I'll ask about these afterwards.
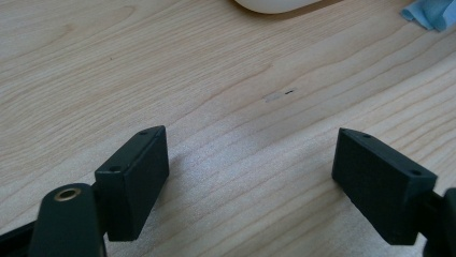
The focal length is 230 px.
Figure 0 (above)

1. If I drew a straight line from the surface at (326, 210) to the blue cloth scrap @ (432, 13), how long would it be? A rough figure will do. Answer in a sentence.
The actual distance between the surface at (326, 210) and the blue cloth scrap @ (432, 13) is close to 0.15 metres.
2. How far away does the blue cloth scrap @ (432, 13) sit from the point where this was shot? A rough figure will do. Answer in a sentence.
Measured from the camera, the blue cloth scrap @ (432, 13) is 0.15 metres away.
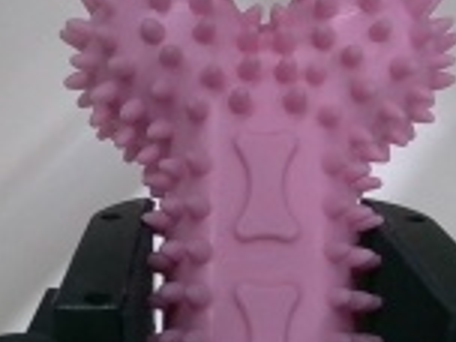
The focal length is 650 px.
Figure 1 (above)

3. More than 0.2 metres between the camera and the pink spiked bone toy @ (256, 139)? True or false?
False
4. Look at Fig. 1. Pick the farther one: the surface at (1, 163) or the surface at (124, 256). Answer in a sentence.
Between the surface at (1, 163) and the surface at (124, 256), the object deeper in the scene is the surface at (1, 163).
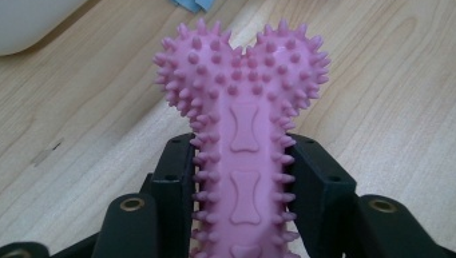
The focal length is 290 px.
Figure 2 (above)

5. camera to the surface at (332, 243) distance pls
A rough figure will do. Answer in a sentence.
From the look of it, the surface at (332, 243) is 0.08 metres from the camera.
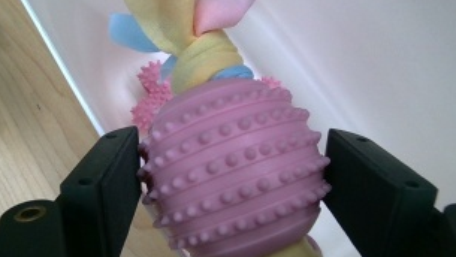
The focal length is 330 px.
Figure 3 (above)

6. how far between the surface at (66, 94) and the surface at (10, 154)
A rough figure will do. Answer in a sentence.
The distance of the surface at (66, 94) from the surface at (10, 154) is about 0.06 metres.
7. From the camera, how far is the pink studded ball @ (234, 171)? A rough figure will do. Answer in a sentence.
The pink studded ball @ (234, 171) is at a depth of 0.08 metres.
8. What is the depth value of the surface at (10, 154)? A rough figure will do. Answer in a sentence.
The surface at (10, 154) lies at roughly 0.24 metres from the camera.
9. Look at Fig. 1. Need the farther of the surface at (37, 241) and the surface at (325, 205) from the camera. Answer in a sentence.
Of the surface at (37, 241) and the surface at (325, 205), the one with the larger depth is the surface at (37, 241).
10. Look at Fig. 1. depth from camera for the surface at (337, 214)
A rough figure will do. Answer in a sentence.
Seen from the camera, the surface at (337, 214) lies at a depth of 0.09 metres.
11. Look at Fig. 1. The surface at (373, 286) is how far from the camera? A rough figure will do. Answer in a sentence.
From the lens, the surface at (373, 286) is about 0.09 metres away.
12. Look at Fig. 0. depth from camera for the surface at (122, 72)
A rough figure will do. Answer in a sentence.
From where the picture was taken, the surface at (122, 72) is about 0.13 metres away.
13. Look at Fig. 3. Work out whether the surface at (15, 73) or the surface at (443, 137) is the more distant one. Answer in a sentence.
Between the surface at (443, 137) and the surface at (15, 73), the one that lies farther from the camera is the surface at (15, 73).
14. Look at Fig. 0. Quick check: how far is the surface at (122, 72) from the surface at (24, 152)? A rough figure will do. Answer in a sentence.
The estimated distance from the surface at (24, 152) to the surface at (122, 72) is 0.06 metres.
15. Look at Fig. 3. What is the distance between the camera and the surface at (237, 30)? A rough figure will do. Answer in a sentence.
The depth of the surface at (237, 30) is 0.29 metres.
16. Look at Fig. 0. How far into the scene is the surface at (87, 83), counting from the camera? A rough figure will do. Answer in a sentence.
Along the camera's viewing axis, the surface at (87, 83) is 0.13 metres out.
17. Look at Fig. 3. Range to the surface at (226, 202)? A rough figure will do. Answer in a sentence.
From where the picture was taken, the surface at (226, 202) is about 0.08 metres away.
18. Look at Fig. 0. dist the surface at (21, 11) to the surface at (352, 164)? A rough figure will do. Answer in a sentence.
From the surface at (21, 11) to the surface at (352, 164) it is 0.22 metres.
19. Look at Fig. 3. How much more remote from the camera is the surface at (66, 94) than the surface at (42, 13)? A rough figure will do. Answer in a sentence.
The surface at (66, 94) is more remote from the camera than the surface at (42, 13) by 0.13 metres.
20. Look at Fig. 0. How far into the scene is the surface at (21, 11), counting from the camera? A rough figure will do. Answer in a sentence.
From where the picture was taken, the surface at (21, 11) is about 0.16 metres away.
